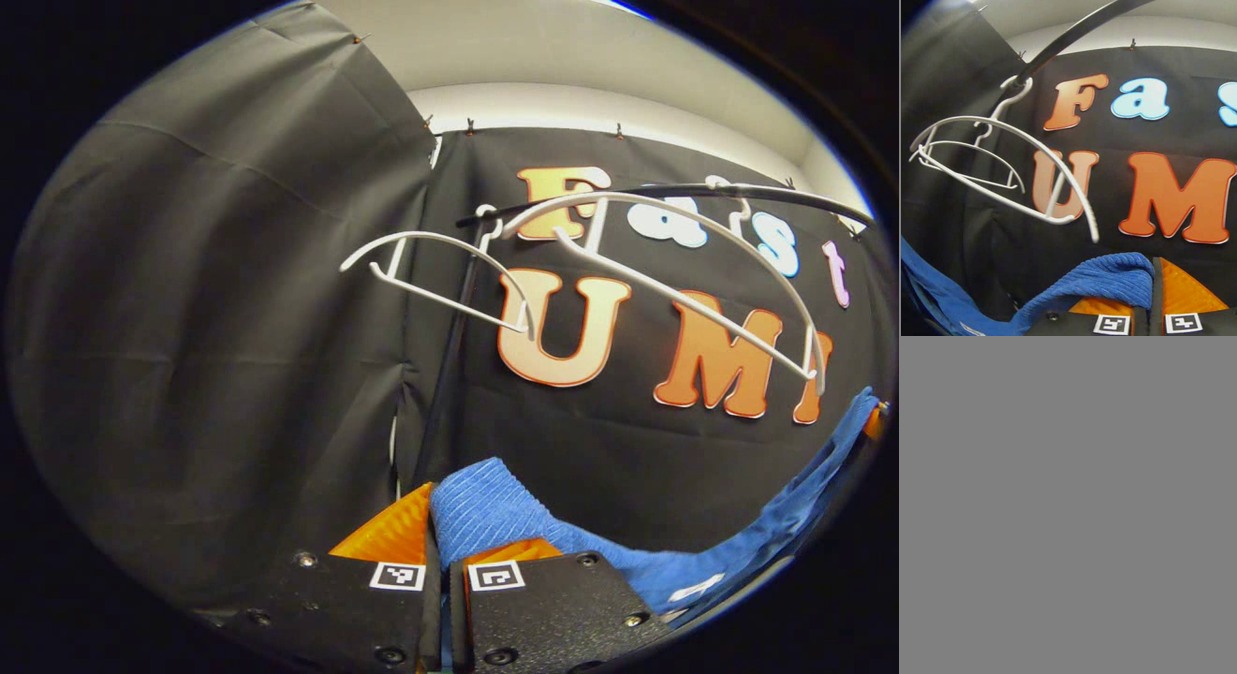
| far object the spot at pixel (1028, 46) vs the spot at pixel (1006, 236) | the spot at pixel (1028, 46) |
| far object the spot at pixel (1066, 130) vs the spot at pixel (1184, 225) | the spot at pixel (1066, 130) |
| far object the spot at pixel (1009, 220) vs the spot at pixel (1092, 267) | the spot at pixel (1009, 220) |
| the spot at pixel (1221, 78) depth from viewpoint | 549 mm |
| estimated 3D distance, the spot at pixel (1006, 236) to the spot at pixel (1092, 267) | 789 mm |
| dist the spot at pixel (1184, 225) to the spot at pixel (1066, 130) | 560 mm |
